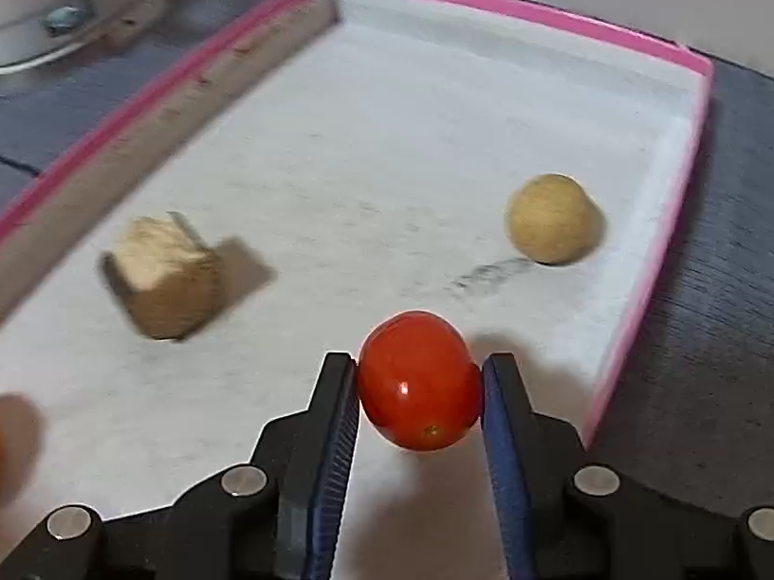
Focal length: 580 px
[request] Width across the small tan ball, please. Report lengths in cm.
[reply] Approximately 2.7 cm
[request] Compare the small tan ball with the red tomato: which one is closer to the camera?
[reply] The red tomato
